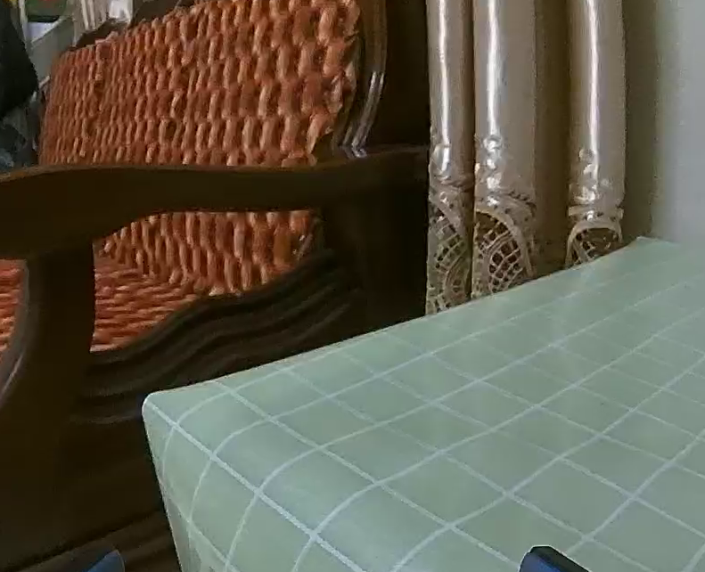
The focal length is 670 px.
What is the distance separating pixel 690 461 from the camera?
0.819 ft

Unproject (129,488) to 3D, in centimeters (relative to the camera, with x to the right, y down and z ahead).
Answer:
(-21.9, 19.4, 60.6)

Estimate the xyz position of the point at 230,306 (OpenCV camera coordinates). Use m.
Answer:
(-0.134, 0.021, 0.726)

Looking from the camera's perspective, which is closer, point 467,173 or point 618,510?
point 618,510

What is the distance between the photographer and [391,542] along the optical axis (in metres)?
0.210

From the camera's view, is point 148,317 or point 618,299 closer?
point 618,299

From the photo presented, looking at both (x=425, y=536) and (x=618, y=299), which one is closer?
(x=425, y=536)

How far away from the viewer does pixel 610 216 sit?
2.172 ft

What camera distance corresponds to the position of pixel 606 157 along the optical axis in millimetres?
644

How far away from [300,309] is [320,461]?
508mm

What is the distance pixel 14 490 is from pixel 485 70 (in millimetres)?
604

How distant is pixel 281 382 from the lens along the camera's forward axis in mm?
328

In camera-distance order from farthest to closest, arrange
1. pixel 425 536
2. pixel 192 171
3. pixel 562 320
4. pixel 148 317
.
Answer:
pixel 148 317 → pixel 192 171 → pixel 562 320 → pixel 425 536

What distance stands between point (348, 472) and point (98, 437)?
414 millimetres

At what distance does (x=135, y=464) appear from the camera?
608mm

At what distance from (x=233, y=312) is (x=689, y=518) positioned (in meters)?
0.571

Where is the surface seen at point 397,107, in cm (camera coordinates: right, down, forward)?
(5.4, -21.3, 77.2)

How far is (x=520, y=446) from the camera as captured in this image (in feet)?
0.874

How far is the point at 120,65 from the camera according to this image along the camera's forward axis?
1.386 m

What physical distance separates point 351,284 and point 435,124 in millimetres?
219

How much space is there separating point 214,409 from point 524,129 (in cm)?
46.3

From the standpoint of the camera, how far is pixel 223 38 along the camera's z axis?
102.8 cm

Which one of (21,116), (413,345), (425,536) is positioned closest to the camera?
(425,536)
